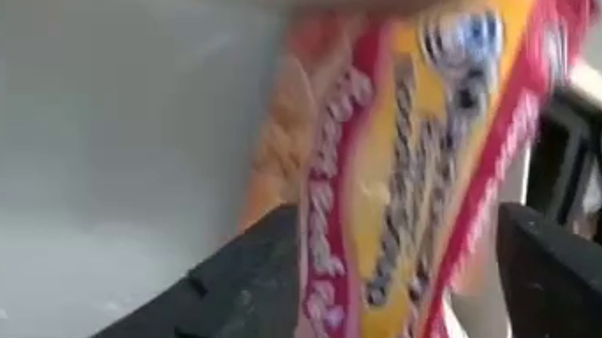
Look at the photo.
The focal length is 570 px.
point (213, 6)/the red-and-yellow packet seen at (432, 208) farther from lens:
point (213, 6)
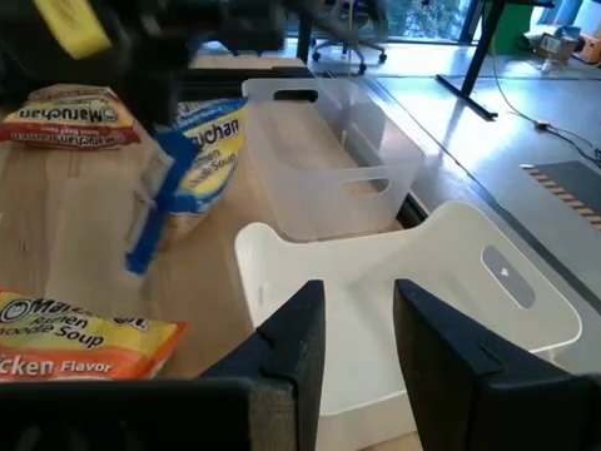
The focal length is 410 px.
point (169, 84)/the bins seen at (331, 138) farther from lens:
bins seen at (331, 138)
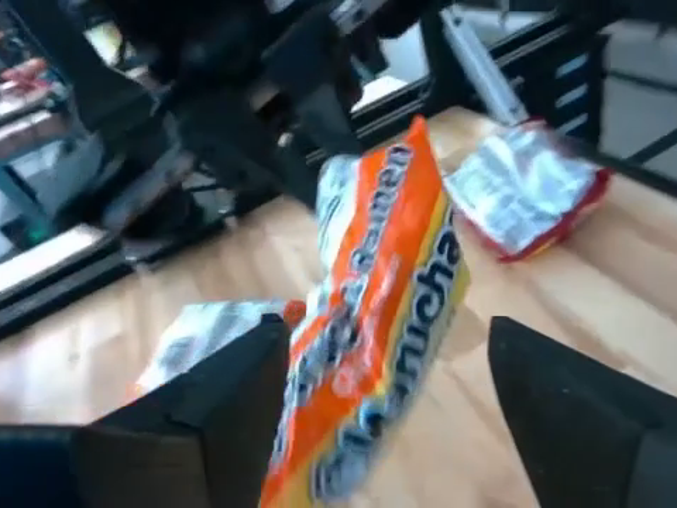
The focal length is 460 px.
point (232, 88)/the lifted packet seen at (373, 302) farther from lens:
point (232, 88)
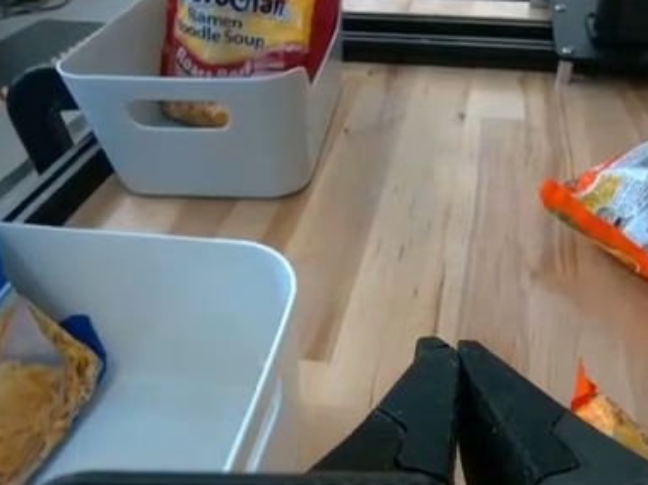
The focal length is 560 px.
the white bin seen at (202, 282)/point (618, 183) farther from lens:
point (618, 183)
